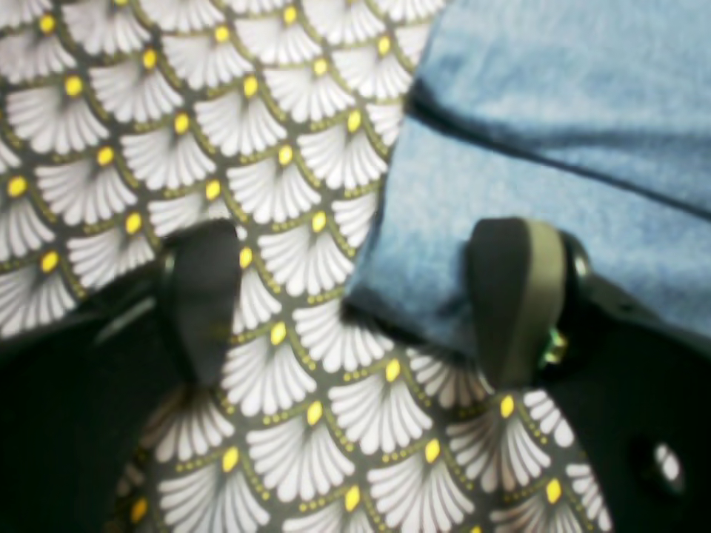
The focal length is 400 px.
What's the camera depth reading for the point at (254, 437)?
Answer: Seen from the camera, the point at (254, 437) lies at a depth of 12 cm.
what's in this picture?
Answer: a robot gripper's two dark fingers are over a piece of blue fabric lying on a black and white fan-patterned cloth with yellow dots.
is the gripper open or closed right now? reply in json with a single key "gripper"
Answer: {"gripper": "open"}
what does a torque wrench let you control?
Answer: it lets you control how tightly a bolt or nut is fastened.
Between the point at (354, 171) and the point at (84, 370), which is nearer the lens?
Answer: Comparing the point at (84, 370) and the point at (354, 171), the smaller distance from the camera belongs to the point at (84, 370).
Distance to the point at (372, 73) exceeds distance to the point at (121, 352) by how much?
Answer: Depth-wise, the point at (372, 73) exceeds the point at (121, 352) by 8 cm.
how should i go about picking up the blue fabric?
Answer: pinch an edge and lift gently
